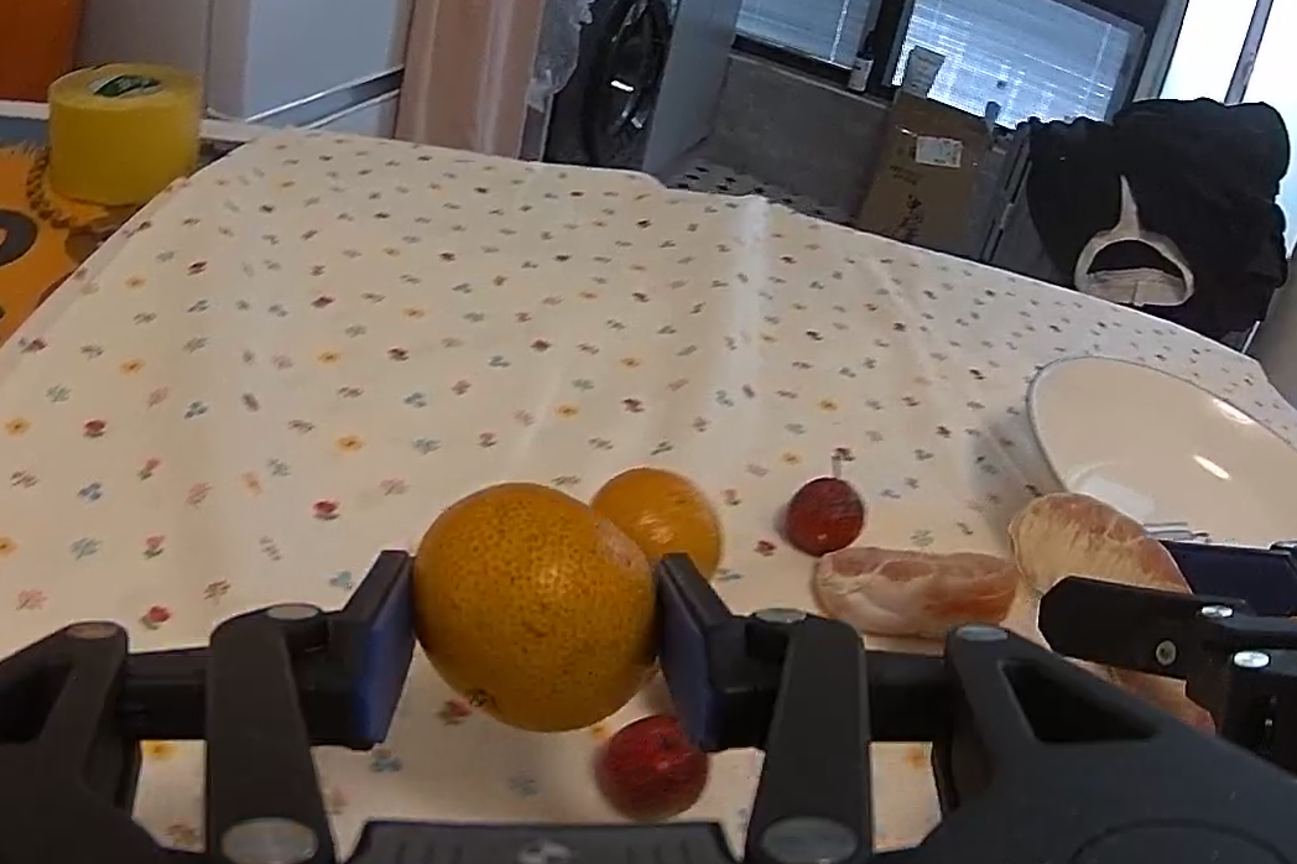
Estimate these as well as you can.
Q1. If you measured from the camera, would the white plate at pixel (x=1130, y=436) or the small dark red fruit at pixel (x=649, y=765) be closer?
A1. the small dark red fruit

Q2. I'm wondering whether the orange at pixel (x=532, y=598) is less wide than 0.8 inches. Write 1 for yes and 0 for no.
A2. 0

